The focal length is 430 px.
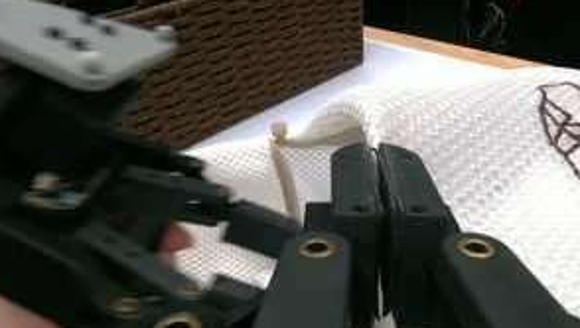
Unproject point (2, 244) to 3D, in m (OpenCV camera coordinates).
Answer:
(-0.084, 0.024, 0.135)

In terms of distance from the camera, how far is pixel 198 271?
25.8cm

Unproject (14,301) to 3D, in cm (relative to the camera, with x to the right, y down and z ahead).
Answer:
(-8.4, 4.2, 14.1)

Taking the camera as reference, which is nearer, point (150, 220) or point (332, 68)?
point (150, 220)

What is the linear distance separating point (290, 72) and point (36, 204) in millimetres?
315

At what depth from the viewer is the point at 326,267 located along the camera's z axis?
0.07 metres

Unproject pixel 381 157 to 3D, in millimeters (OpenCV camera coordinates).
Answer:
(23, -2, 104)

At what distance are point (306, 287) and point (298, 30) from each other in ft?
1.26

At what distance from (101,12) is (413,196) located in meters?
0.56

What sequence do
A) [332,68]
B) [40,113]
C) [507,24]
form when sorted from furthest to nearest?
[507,24] > [332,68] > [40,113]

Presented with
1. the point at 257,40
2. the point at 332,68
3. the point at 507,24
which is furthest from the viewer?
the point at 507,24

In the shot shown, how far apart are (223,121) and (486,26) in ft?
5.25

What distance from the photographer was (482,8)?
5.299 feet

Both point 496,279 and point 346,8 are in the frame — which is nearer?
point 496,279

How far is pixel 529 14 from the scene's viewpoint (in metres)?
1.55

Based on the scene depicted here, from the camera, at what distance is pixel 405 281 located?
0.08m

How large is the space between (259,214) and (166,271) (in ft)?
0.23

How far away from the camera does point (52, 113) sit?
0.435 ft

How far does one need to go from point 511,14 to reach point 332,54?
1.51m

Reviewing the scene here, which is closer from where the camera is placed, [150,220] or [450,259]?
[450,259]

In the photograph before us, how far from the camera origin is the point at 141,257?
146 mm

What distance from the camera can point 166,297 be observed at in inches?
5.53

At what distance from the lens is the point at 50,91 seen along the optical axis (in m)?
0.13
